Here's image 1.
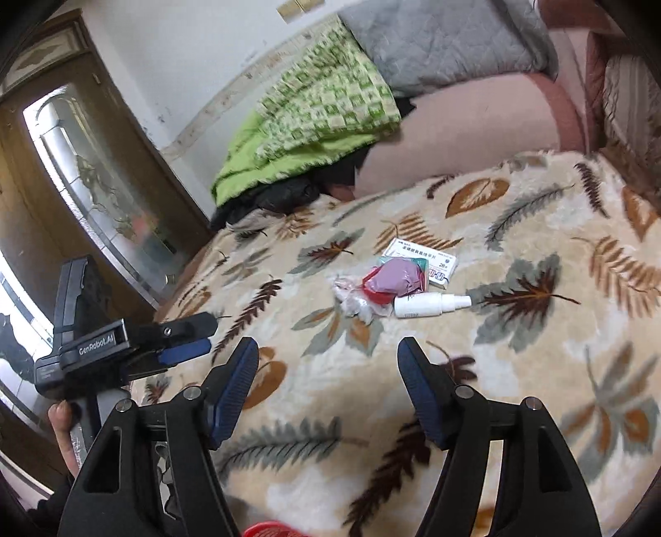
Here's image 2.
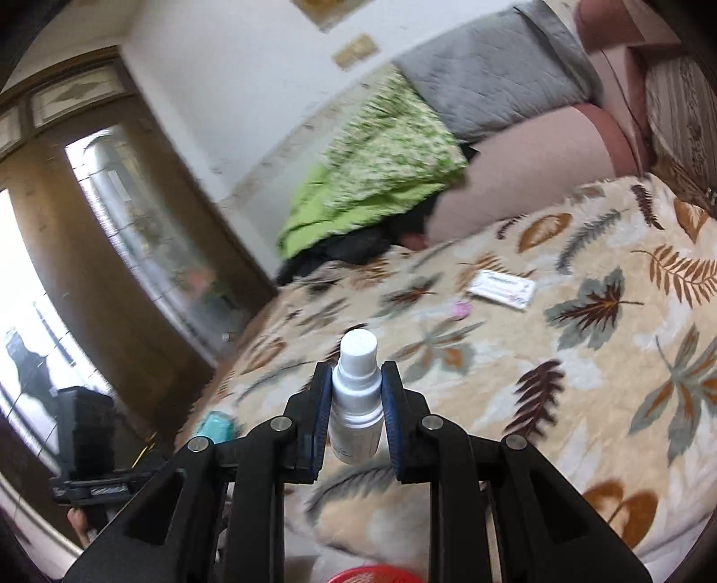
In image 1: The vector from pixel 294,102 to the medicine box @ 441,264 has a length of 67.7 cm.
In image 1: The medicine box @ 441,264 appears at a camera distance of 33.6 cm.
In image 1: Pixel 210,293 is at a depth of 65.0 cm.
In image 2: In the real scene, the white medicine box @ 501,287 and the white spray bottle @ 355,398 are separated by 38.1 cm, point to point.
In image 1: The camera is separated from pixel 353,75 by 52.7 cm.
